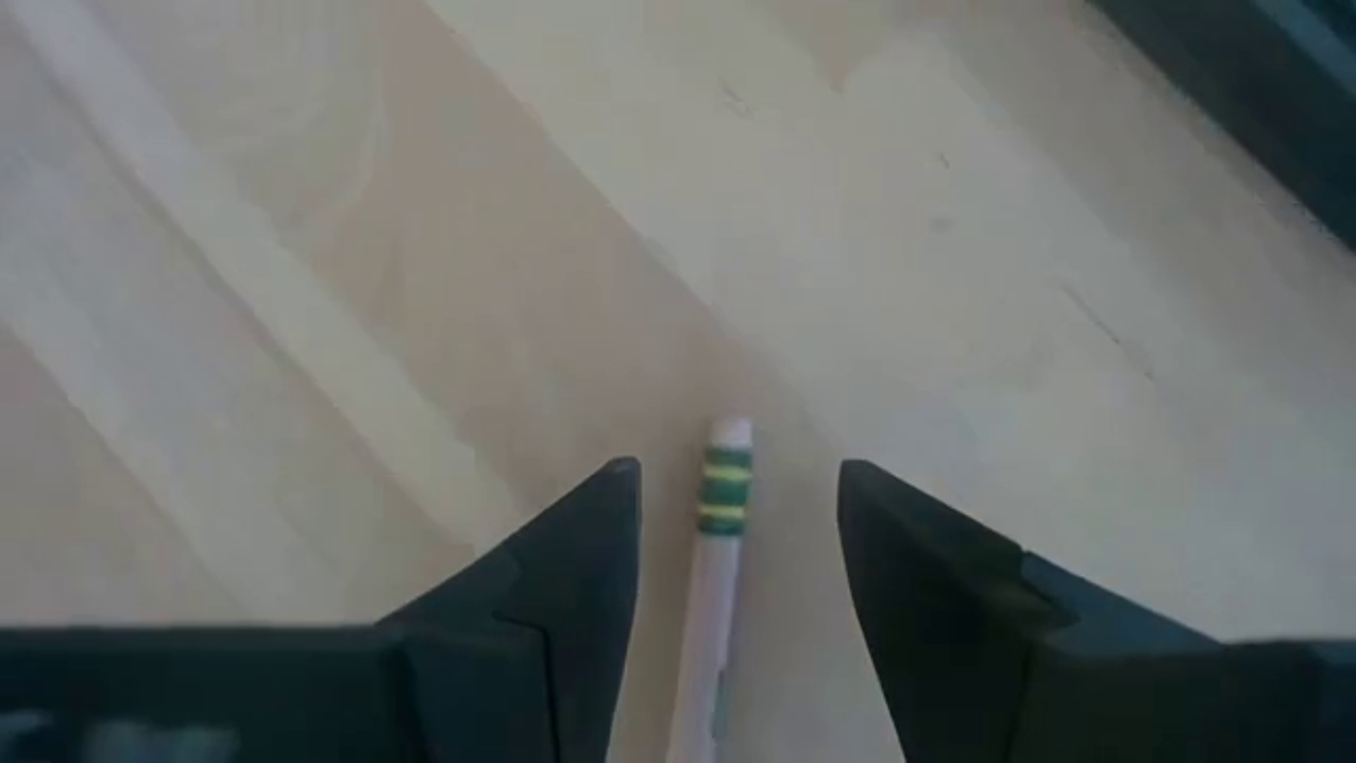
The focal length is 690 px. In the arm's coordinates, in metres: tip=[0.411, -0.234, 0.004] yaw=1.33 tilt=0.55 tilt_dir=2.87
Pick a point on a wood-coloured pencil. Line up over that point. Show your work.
Wood-coloured pencil: pixel (717, 556)
Going straight down, the gripper lands at: (730, 499)
Error right in the image ≈ -0.003 m
Error up in the image ≈ -0.010 m
Image right, in the arm's axes = (cos(yaw), sin(yaw)) = (cos(1.33), sin(1.33)) = (0.238, 0.971)
Image up, in the arm's axes = (-sin(yaw), cos(yaw)) = (-0.971, 0.238)
Move = error right × image right + error up × image up = -0.003 × (0.238, 0.971) + (-0.010) × (-0.971, 0.238) = (0.009, -0.005) m
Target = tip + move = (0.411, -0.234) + (0.009, -0.005) = (0.420, -0.239) m
Length of the move = √(0.009² + (-0.005)²) = 0.010 m
Already lined up (within 0.02 m)? 0.010 < 0.02, so yes
